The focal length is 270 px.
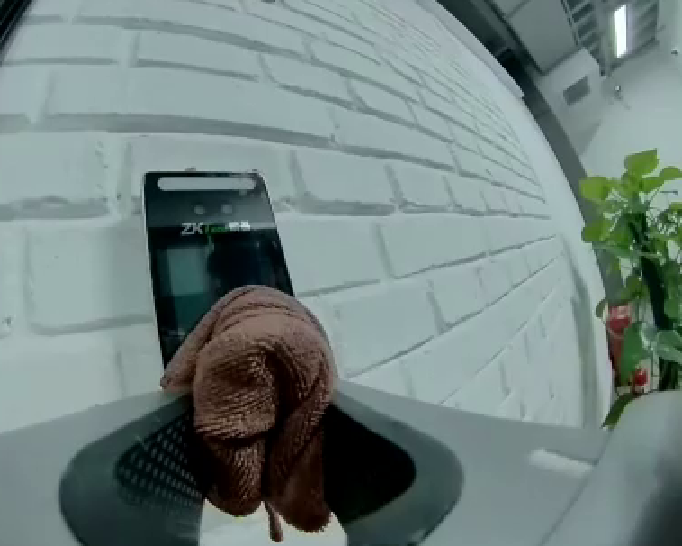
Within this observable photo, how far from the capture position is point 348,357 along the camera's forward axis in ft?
0.626

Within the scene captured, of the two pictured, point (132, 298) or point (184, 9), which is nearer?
point (132, 298)

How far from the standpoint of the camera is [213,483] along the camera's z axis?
0.079 meters

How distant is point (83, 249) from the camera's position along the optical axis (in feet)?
0.321

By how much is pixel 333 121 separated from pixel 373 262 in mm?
147

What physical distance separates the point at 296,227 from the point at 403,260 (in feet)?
0.379

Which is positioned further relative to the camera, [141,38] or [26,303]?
[141,38]

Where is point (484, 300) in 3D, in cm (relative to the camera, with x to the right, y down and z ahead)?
(18.7, 3.6, 35.4)

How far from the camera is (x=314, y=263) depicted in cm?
19.1

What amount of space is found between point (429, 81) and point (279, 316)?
0.623 meters

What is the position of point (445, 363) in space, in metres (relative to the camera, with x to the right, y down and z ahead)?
(0.103, 0.086, 0.266)

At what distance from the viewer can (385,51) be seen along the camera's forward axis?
0.427 metres

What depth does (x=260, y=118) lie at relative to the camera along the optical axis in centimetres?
19.4

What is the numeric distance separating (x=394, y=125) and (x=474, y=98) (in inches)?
25.15

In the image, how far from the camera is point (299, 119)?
22.3 centimetres

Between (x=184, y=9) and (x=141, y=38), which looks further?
(x=184, y=9)

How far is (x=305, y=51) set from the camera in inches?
10.51

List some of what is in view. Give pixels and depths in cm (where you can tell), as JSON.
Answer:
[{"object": "bunched brown cloth", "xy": [254, 400], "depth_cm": 7.9}, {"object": "potted plant", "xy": [650, 273]}]
